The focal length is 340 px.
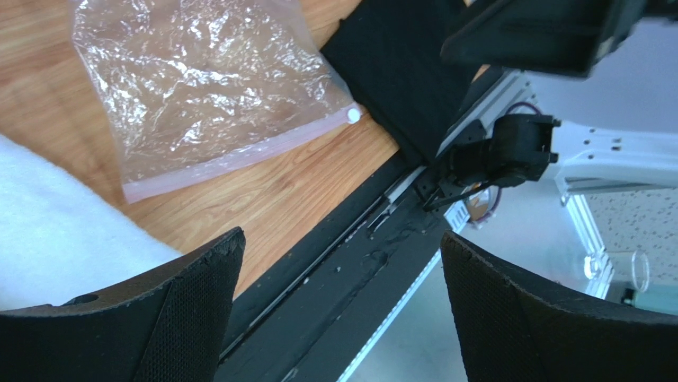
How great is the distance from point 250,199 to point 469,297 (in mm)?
290

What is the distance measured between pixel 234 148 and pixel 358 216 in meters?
0.174

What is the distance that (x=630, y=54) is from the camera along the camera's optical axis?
58.0 centimetres

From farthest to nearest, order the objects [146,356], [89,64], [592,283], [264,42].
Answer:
[592,283] → [264,42] → [89,64] → [146,356]

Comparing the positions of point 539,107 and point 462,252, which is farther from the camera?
point 539,107

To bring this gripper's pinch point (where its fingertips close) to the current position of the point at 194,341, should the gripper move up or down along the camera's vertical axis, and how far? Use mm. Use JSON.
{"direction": "down", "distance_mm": 24}

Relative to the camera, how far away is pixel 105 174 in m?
0.295

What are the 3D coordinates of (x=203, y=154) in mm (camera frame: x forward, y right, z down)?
(342, -140, -40)

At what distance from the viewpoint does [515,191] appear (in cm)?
63.9

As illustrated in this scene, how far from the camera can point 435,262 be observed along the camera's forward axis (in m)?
0.502

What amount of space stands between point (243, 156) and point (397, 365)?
0.330m

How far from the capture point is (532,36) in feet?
0.612

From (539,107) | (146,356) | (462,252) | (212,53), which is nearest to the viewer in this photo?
(146,356)

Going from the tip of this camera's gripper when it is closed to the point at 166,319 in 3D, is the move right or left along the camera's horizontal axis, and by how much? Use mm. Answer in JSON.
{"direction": "left", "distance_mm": 43}

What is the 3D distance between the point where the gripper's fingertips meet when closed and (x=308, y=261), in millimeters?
259

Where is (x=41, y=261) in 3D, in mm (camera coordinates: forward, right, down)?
(216, -192, 43)

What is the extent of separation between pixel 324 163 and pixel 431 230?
196mm

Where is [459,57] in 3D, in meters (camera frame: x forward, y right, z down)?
(0.203, 0.069, -0.081)

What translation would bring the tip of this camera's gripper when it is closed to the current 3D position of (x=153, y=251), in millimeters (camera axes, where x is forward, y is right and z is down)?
(113, -145, 25)

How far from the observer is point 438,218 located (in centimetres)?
51.2

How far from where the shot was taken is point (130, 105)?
310mm

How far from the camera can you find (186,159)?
1.090ft

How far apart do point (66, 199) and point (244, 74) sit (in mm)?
210

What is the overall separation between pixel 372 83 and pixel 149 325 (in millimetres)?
417

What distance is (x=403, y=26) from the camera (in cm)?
49.6

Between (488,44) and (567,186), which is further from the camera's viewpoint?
(567,186)

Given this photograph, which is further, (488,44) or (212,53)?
(212,53)
